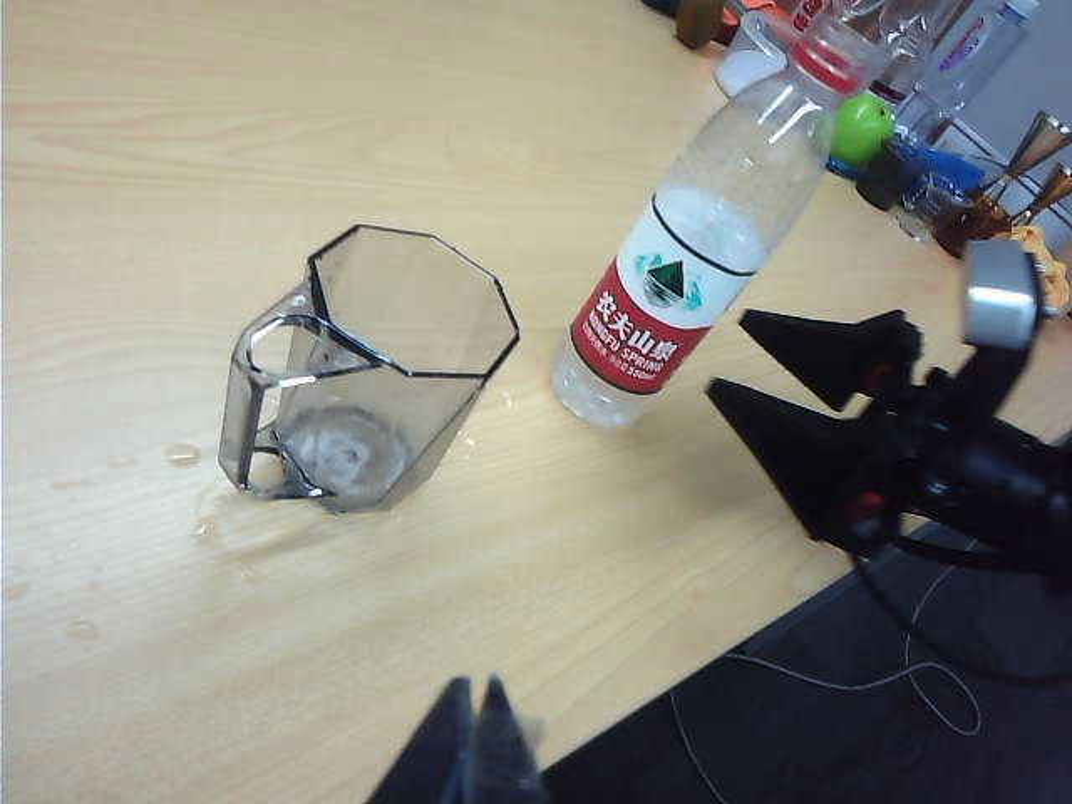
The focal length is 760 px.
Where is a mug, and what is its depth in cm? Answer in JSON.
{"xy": [360, 374], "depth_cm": 25.9}
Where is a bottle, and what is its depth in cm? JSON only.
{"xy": [704, 226], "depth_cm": 33.1}
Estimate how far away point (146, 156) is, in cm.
42.5
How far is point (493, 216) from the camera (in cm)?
54.4
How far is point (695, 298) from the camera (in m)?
0.36
